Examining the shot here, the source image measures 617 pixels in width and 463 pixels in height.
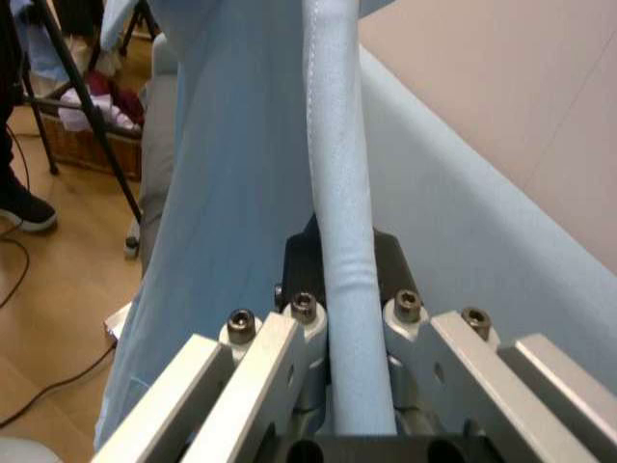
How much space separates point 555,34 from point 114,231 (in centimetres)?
152.7

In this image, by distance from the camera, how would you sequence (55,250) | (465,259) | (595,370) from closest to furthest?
1. (595,370)
2. (465,259)
3. (55,250)

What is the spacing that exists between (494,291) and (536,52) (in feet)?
1.239

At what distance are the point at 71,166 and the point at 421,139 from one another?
5.313 ft

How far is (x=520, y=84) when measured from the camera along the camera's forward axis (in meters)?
0.666

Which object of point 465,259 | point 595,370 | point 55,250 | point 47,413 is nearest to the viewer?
point 595,370

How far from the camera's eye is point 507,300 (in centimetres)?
57.2

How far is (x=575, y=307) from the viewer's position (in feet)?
1.599

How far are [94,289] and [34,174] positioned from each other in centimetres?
66.1

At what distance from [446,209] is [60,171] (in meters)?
1.699

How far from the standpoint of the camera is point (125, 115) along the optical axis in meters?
1.520

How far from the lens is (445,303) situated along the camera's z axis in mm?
688

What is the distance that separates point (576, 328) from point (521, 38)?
0.456 m

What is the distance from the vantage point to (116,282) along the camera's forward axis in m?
1.201

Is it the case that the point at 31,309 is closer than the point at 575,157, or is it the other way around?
the point at 575,157

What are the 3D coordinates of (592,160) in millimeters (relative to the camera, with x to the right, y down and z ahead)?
(512, -97, 559)

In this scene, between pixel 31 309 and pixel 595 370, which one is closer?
pixel 595 370

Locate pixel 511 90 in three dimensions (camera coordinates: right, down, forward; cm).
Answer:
(45.0, -23.5, 68.4)

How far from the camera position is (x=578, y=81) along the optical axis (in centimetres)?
57.3

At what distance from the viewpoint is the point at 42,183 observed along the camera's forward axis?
4.674 feet

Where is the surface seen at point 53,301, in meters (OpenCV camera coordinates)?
(-0.892, 0.180, 1.103)

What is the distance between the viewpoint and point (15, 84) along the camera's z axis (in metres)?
0.979

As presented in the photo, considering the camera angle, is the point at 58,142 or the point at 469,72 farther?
the point at 58,142
